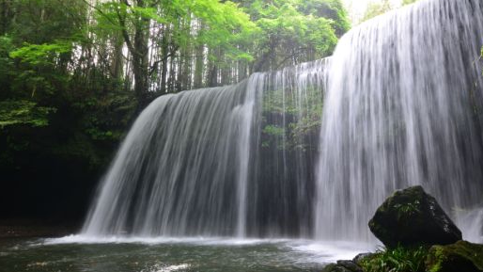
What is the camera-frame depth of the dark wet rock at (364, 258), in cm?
517.4
